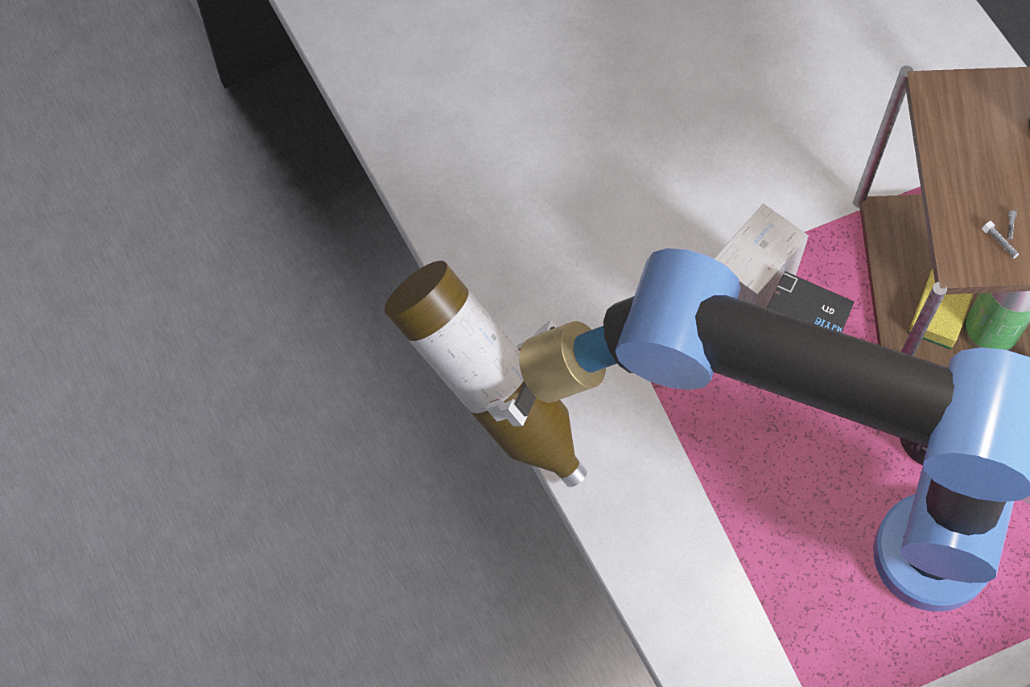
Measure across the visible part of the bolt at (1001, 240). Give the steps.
Physical size: about 4.6 cm
Edge pixels: (985, 224), (1017, 255)
Size in pixels = sqrt((1017 - 985)^2 + (255 - 224)^2) = 45 px
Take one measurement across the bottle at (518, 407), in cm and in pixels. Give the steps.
Physical size: about 31.7 cm
Edge pixels: (407, 278), (581, 480)
Size in pixels = sqrt((581 - 407)^2 + (480 - 278)^2) = 267 px
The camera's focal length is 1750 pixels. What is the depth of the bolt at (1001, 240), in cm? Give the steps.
Distance = focal length * physical size / size in pixels = 1750 * 4.6 / 45 = 178.9 cm
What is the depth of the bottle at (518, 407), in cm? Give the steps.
Distance = focal length * physical size / size in pixels = 1750 * 31.7 / 267 = 207.8 cm
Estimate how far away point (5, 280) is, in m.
3.185
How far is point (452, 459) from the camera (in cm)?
304.1
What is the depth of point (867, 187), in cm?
217.5
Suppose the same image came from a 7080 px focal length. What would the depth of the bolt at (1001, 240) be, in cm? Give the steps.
Distance = focal length * physical size / size in pixels = 7080 * 4.6 / 45 = 723.7 cm
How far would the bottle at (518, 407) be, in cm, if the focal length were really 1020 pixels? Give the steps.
Distance = focal length * physical size / size in pixels = 1020 * 31.7 / 267 = 121.1 cm
